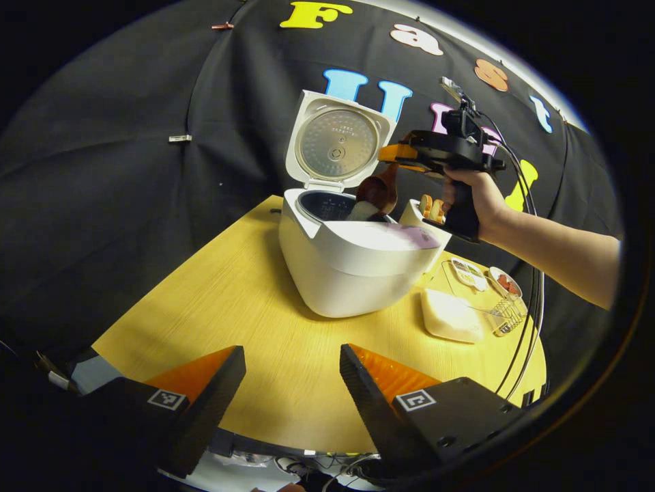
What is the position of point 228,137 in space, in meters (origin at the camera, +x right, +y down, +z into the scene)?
(-0.354, -0.473, 0.669)

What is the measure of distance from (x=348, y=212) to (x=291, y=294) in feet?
0.876

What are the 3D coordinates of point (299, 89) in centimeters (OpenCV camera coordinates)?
(-6.5, -64.6, 59.9)

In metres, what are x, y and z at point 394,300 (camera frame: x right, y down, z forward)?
(0.127, 0.112, 0.385)

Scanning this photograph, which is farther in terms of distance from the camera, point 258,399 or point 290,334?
point 290,334

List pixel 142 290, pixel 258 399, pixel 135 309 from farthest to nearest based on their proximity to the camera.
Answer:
pixel 142 290 → pixel 135 309 → pixel 258 399

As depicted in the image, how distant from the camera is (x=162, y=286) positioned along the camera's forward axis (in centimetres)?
30.5

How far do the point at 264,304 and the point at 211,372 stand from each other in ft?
0.892

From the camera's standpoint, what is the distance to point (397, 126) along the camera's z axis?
65.6cm

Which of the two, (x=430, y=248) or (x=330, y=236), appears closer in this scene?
(x=330, y=236)

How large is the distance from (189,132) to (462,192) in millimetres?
880

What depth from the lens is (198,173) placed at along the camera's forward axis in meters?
0.703

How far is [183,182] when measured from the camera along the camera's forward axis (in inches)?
27.28

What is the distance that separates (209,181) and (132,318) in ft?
2.266

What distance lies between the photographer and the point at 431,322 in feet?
1.279

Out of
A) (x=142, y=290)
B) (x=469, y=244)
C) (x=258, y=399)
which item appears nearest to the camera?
(x=258, y=399)

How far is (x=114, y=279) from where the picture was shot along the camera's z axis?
0.478 m

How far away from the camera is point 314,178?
48.5 centimetres

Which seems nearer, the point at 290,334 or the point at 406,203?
the point at 290,334

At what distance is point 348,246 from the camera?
0.261 metres

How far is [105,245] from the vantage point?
42.0cm

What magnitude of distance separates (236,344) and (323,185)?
1.389ft

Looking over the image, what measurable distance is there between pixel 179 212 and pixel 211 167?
252 mm
